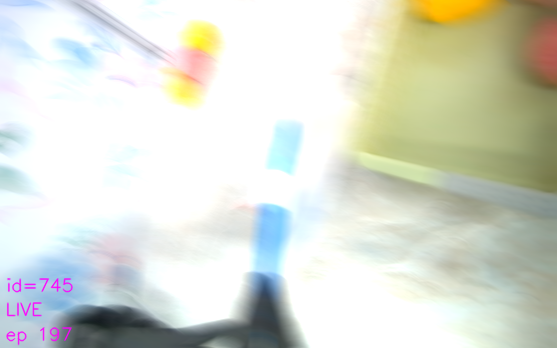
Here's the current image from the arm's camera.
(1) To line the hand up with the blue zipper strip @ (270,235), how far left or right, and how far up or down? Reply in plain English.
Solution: The offset is 0.001m to the right and 0.028m up.
